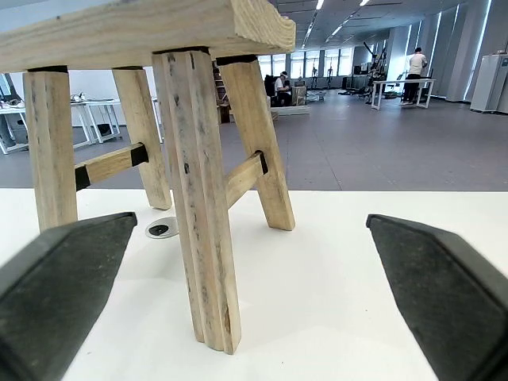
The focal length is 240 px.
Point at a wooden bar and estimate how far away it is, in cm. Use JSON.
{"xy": [184, 78], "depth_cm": 13.1}
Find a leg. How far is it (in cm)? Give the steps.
Position in the image: (251, 111)
Endpoints: (237, 61), (288, 229)
Apparent span = sqrt((288 - 237)**2 + (229 - 61)**2) = 176 px
Actual span ~ 20.4 cm
Depth = focal length * actual span / apparent span = 240 * 20.4 / 176 = 27.8 cm
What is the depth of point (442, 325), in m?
0.061
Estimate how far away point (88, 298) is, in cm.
7.0
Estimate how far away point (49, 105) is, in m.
0.192
